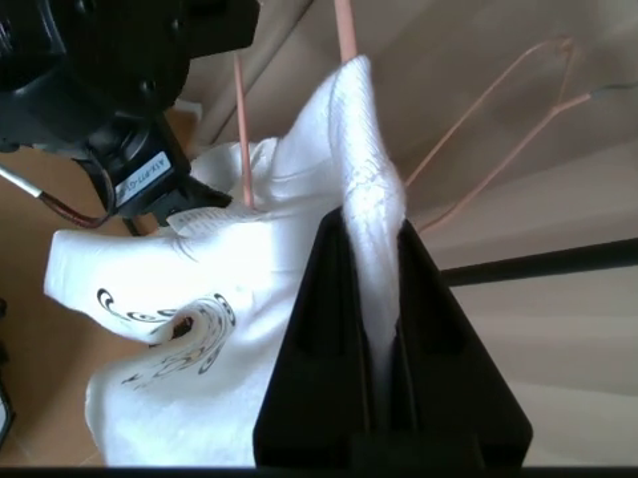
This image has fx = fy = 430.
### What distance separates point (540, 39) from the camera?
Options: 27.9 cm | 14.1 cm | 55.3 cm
55.3 cm

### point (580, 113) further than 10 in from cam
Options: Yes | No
Yes

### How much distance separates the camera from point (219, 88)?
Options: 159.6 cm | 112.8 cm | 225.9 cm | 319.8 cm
112.8 cm

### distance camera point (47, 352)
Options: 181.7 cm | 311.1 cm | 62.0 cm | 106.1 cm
106.1 cm

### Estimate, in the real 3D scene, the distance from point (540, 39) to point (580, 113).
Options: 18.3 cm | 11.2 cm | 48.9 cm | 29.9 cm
11.2 cm

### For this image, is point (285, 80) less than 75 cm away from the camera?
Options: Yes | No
No

